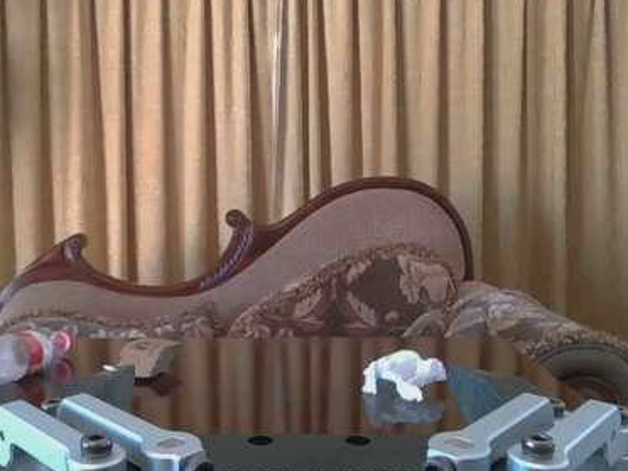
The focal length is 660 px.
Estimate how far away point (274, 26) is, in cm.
276.5
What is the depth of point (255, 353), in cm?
97.9
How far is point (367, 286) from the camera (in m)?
2.01
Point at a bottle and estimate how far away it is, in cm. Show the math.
Pixel: (0, 360)
Edge pixels: (14, 333), (24, 375)
Apparent size = sqrt((24 - 14)^2 + (375 - 333)^2) = 43 px
Physical size: about 5.8 cm
Depth = focal length * physical size / apparent size = 660 * 5.8 / 43 = 89.0 cm
